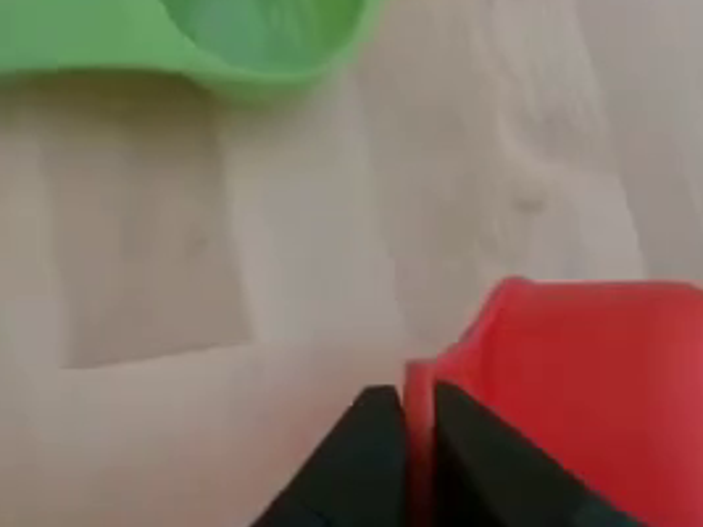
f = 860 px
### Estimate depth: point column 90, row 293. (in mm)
Estimated at 206 millimeters.

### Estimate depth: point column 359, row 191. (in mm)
Estimated at 246 millimeters.

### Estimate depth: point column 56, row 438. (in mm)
Estimated at 194 millimeters.

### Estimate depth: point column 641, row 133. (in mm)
Estimated at 300 millimeters.

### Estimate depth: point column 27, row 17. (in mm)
Estimated at 198 millimeters.

